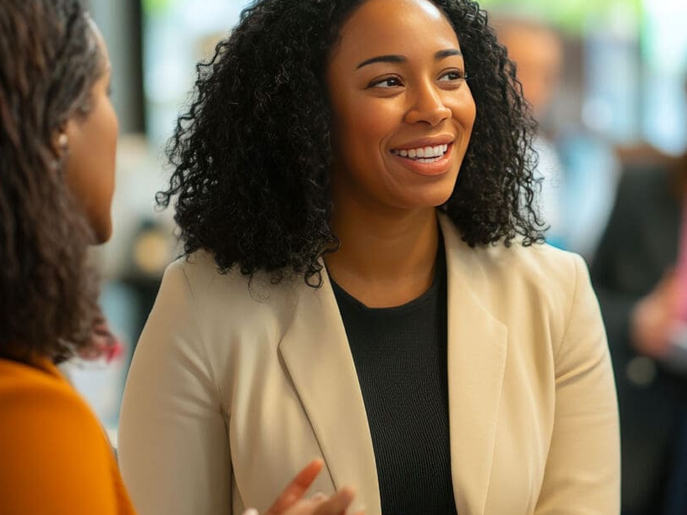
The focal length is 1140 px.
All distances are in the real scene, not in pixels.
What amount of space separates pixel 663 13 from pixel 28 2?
18.3 ft

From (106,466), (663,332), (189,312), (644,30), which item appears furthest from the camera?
(644,30)

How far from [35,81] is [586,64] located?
19.9 ft

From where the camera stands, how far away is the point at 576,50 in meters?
6.91

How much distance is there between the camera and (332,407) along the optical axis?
1.74 m

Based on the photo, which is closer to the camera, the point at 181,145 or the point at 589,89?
the point at 181,145

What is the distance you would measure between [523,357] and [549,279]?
0.15 meters

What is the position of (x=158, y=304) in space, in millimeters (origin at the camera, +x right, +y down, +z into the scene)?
(-289, 74, 1824)

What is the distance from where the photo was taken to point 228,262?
181 cm

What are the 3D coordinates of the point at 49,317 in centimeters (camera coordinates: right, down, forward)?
(-29, 6, 118)

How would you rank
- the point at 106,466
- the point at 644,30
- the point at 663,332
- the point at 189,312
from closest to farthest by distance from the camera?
the point at 106,466 → the point at 189,312 → the point at 663,332 → the point at 644,30

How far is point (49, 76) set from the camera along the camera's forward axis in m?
1.19

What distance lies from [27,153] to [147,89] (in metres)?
4.53

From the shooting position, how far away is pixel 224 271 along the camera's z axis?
1.83 m

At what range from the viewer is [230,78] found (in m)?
1.88

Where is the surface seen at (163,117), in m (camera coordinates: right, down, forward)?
(-0.88, -0.69, 5.71)

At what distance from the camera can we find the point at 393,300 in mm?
1869

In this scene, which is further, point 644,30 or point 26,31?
point 644,30

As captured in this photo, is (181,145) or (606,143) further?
(606,143)

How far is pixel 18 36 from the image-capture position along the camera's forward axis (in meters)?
1.17

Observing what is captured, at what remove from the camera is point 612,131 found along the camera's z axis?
6.76 metres

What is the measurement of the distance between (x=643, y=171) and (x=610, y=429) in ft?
6.03

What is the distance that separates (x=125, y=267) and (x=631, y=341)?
2615 mm
